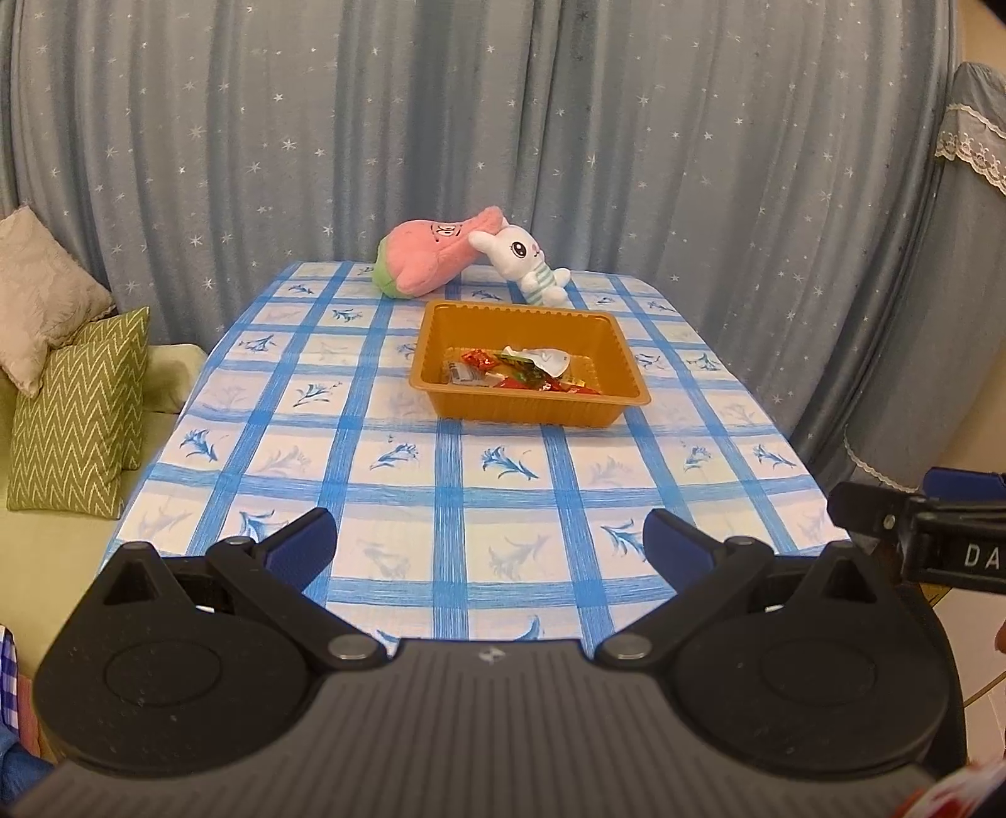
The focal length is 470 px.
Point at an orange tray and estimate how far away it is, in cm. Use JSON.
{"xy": [456, 328], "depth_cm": 66.2}
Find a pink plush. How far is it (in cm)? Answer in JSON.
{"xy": [420, 253], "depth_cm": 74.4}
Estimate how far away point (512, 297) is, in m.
0.86
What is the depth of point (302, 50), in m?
0.70
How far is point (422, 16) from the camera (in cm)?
70.3
